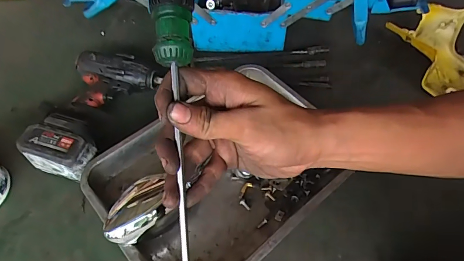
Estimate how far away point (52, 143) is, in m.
0.545
